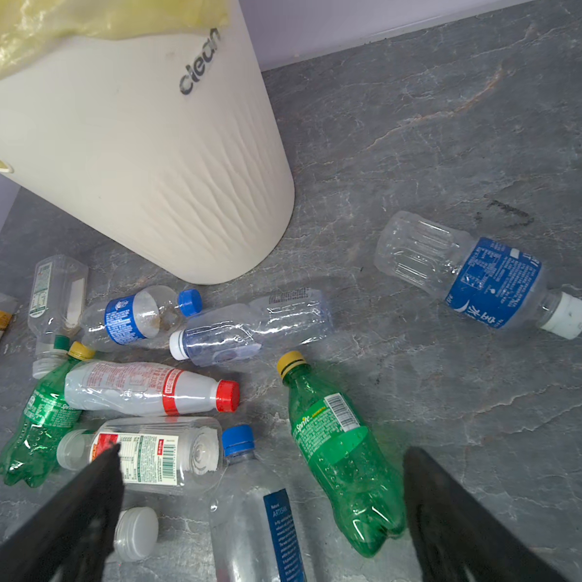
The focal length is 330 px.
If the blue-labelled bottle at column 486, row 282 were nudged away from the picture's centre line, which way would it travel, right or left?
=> Right
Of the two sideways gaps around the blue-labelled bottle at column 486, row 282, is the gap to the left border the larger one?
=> Yes
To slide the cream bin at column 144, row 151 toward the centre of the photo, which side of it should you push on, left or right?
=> Left
